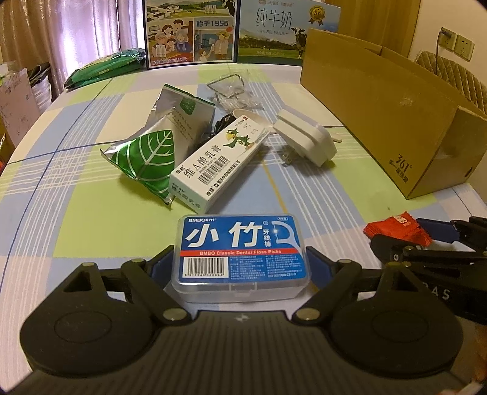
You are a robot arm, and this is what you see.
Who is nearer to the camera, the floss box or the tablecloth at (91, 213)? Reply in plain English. The floss box is closer.
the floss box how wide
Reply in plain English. Roughly 7.7cm.
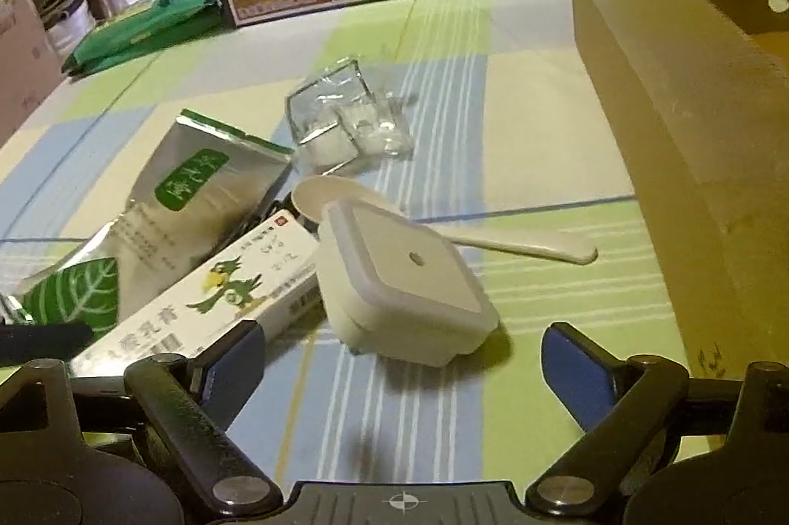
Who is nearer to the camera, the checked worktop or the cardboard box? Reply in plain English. The cardboard box is closer.
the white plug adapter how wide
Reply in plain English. Roughly 7.4cm.
